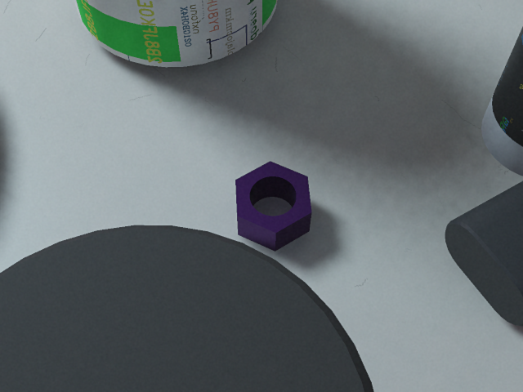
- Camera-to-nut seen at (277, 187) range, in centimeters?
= 24.9
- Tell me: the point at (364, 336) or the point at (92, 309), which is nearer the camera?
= point at (92, 309)
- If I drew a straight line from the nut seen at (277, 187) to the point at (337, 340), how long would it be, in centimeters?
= 13.5
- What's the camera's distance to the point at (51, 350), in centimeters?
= 11.6
